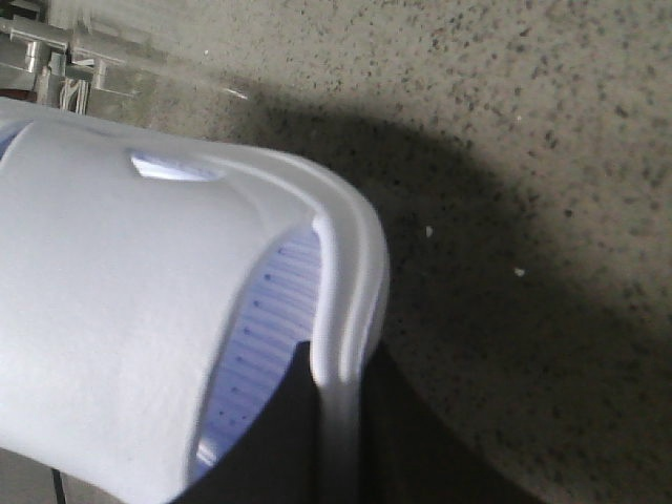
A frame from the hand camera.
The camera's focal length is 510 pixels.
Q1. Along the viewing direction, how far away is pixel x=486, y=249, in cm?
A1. 14.6 centimetres

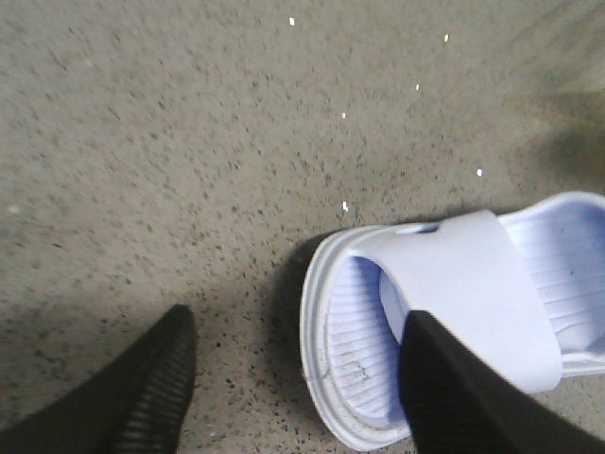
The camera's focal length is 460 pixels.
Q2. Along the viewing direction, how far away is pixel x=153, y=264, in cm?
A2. 19.9 centimetres

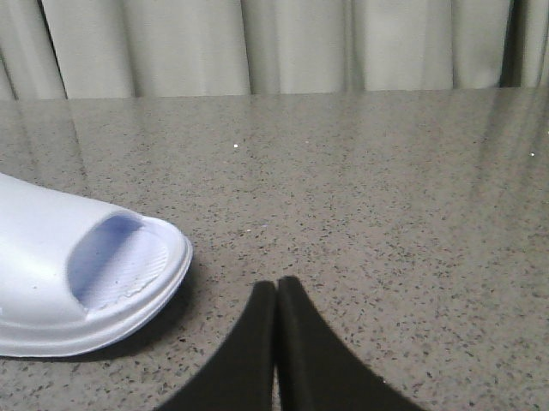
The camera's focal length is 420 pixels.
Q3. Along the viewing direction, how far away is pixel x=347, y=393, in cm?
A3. 6.4 centimetres

